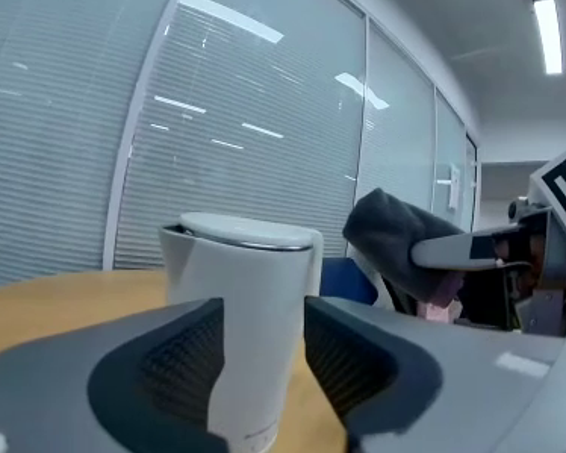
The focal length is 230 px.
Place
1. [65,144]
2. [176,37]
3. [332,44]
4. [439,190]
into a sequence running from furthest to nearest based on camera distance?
[439,190]
[332,44]
[176,37]
[65,144]

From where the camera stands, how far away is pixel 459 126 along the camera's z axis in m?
2.225

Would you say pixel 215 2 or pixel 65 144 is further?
pixel 215 2

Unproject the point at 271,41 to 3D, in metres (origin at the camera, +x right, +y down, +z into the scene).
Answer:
(-0.047, -0.807, 0.806)

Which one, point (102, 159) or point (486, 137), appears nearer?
point (102, 159)

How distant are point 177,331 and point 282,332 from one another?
12.5 cm

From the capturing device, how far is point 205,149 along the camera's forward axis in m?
0.752

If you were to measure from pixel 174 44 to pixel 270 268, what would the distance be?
2.908 feet

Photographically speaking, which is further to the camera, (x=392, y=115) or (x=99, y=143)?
(x=392, y=115)

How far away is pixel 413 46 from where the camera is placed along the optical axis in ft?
4.911

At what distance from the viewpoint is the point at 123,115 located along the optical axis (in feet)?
1.903

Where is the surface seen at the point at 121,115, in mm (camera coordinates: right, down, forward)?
(-517, -337, 578)

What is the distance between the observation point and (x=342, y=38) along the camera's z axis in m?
1.026

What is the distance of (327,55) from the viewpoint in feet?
3.224

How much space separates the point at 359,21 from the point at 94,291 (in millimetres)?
1879

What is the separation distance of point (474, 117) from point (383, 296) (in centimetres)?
342.1

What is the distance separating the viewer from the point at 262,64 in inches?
31.69

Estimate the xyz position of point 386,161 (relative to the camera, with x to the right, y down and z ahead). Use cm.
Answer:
(67.0, -40.4, 135.3)

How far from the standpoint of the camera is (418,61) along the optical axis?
1.525m

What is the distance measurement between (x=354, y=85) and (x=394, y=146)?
0.510m

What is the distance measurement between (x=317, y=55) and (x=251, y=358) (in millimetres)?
1248

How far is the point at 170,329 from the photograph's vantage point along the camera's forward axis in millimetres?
85

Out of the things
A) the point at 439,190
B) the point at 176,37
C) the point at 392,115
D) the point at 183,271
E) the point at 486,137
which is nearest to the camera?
the point at 183,271
